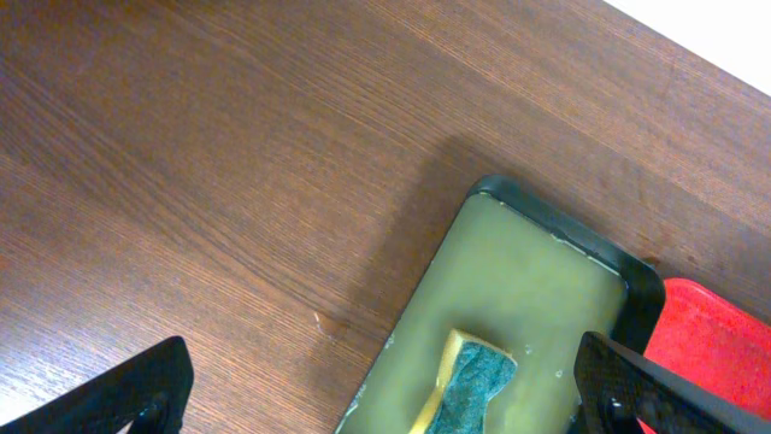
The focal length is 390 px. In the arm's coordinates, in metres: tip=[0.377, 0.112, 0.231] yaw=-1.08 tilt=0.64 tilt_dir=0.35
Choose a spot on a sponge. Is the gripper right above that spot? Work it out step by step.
Sponge: pixel (474, 385)
Where the gripper would land: (354, 307)
Gap right in the picture ≈ 0.094 m
Gap up in the picture ≈ -0.058 m
Picture right, in the arm's axes = (cos(yaw), sin(yaw)) = (cos(-1.08), sin(-1.08)) = (0.471, -0.882)
Picture up, in the arm's axes = (-sin(yaw), cos(yaw)) = (0.882, 0.471)
Move = gap right · picture right + gap up · picture up = 0.094 · (0.471, -0.882) + (-0.058) · (0.882, 0.471) = (-0.007, -0.110) m
New position = tip + move = (0.377, 0.112) + (-0.007, -0.110) = (0.370, 0.002) m
Distance to move = √((-0.007)² + (-0.110)²) = 0.110 m
Lined up (within 0.02 m)? 0.110 ≥ 0.02, so no
